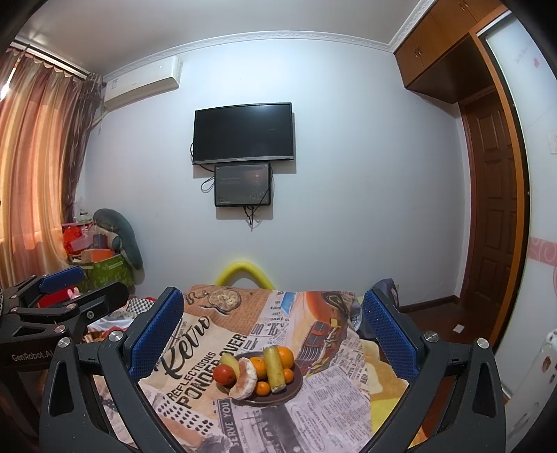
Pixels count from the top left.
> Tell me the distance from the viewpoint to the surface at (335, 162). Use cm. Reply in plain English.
From the lens, the surface at (335, 162) is about 147.5cm away.
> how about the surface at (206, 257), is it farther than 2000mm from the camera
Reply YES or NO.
NO
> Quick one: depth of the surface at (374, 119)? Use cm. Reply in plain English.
In camera coordinates, the surface at (374, 119) has a depth of 141.6cm.
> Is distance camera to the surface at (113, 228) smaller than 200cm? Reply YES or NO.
YES
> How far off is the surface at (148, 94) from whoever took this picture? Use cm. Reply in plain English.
In this image, the depth of the surface at (148, 94) is roughly 144.8cm.
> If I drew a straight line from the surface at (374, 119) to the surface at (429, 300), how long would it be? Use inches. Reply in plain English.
The surface at (374, 119) and the surface at (429, 300) are 67.6in apart.
